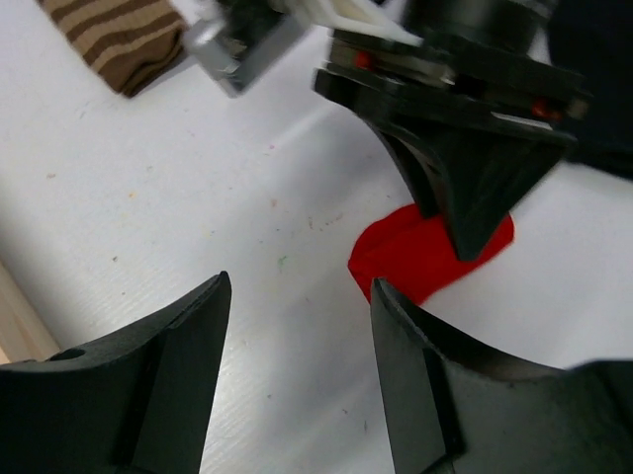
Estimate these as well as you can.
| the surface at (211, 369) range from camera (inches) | 5 |
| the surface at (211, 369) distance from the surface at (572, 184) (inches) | 11 |
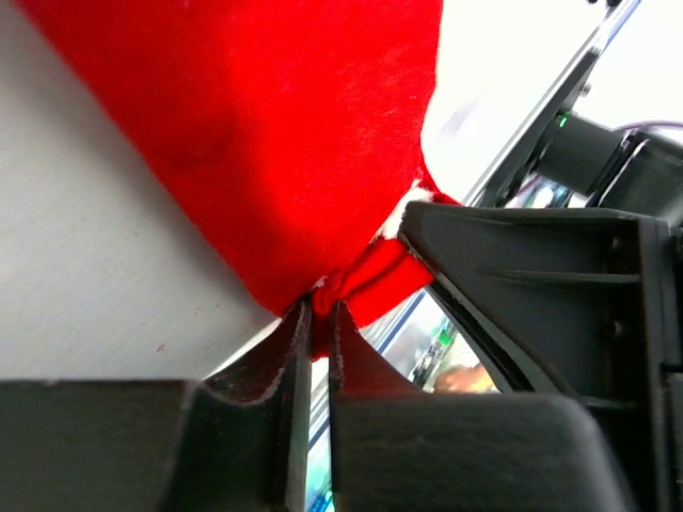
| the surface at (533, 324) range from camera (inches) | 5 |
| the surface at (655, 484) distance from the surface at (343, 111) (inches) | 5 |
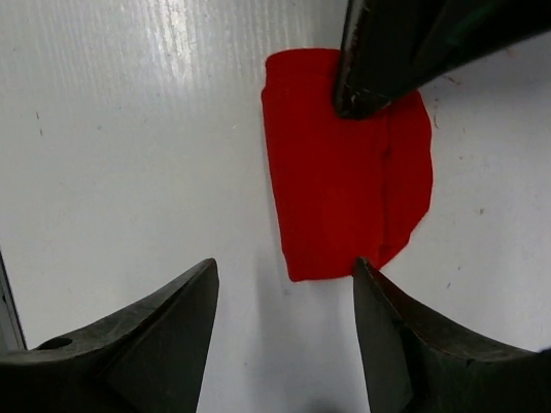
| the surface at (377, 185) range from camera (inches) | 7 |
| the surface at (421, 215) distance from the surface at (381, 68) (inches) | 3 |
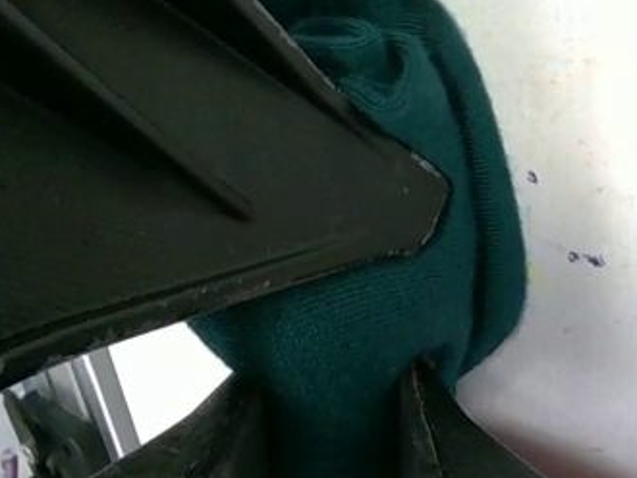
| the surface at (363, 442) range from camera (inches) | 5 |
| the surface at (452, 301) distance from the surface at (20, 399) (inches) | 11 |
